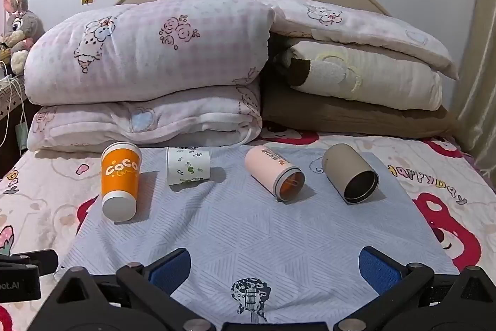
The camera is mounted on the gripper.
If every pixel's y is replaced by the image height minus y, which side of the orange paper cup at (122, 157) does the beige cylinder at (349, 172) land on, right or left? right
In this photo, which edge of the beige cylinder at (349, 172) faces toward the orange paper cup: right or left? left
